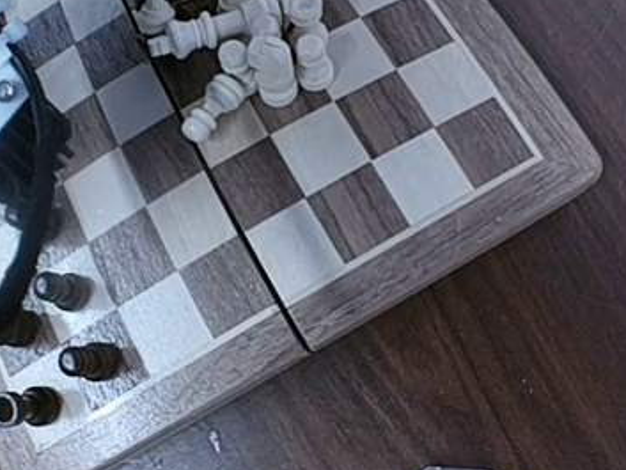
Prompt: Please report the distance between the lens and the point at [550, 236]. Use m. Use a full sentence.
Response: The z-distance from the camera to the point at [550, 236] is 0.250 m.

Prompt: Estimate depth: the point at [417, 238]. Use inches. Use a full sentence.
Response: The camera sees the point at [417, 238] at a depth of 9.0 in.

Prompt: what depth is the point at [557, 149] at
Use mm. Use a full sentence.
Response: Relative to the camera, the point at [557, 149] sits at a depth of 233 mm.

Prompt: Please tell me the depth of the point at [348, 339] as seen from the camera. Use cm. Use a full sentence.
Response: The distance from the camera to the point at [348, 339] is 24.8 cm.

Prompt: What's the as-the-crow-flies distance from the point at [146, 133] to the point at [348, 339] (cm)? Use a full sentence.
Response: The direct distance between the point at [146, 133] and the point at [348, 339] works out to 12.1 cm.

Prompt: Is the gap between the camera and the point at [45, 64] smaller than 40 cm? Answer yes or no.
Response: Yes.

